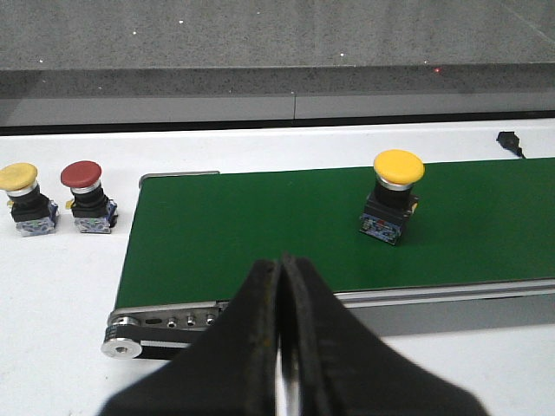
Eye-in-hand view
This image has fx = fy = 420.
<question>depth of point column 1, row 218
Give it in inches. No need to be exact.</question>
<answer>Roughly 19 inches</answer>
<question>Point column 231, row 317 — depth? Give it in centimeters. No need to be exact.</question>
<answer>Roughly 8 centimeters</answer>
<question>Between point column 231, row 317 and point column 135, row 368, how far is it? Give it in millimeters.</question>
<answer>Roughly 313 millimeters</answer>
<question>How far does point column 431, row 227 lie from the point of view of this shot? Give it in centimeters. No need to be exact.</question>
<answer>Roughly 38 centimeters</answer>
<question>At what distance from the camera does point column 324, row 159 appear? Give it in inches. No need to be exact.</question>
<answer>Roughly 22 inches</answer>
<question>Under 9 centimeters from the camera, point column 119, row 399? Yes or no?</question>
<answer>Yes</answer>
